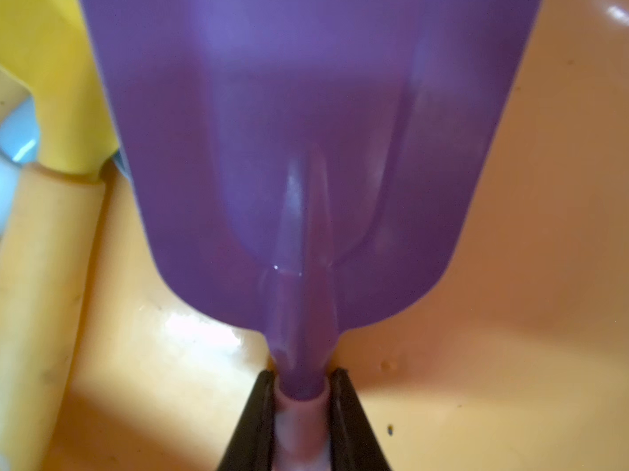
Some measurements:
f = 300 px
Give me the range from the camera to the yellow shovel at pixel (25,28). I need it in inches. That's 2.3 inches.
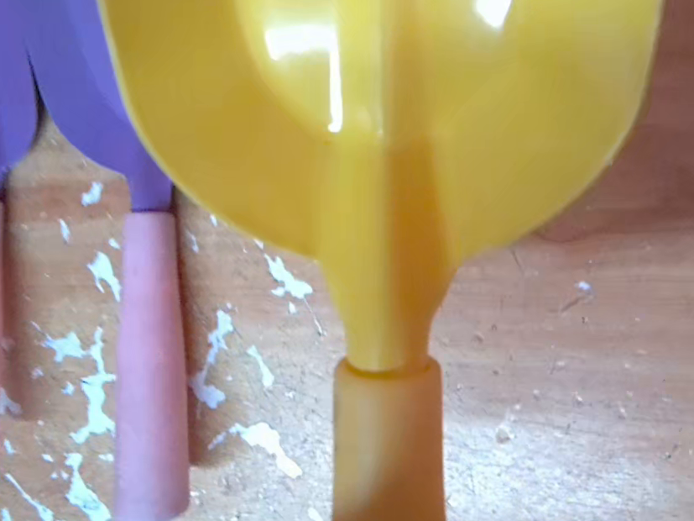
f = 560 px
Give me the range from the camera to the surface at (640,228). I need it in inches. That's 6.5 inches.
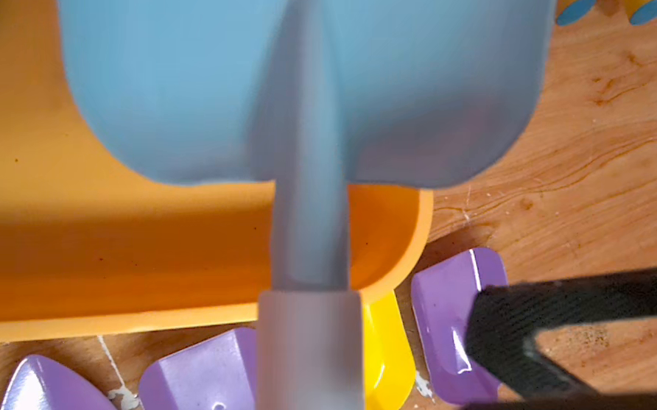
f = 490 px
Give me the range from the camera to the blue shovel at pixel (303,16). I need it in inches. That's 3.0 inches.
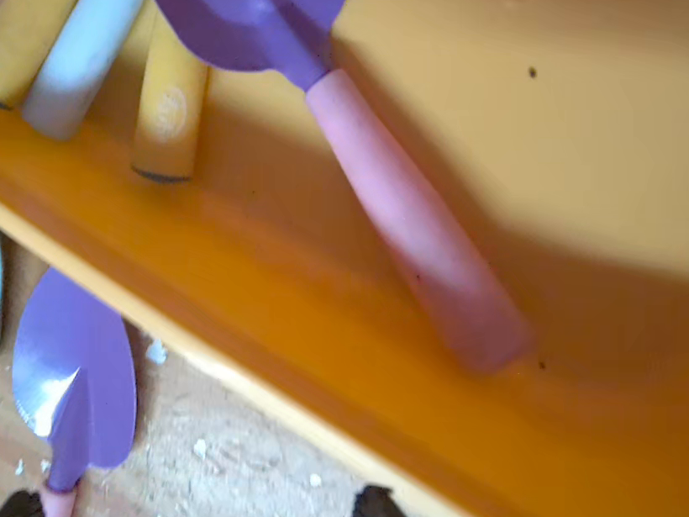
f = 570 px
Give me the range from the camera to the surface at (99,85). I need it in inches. That's 8.5 inches.
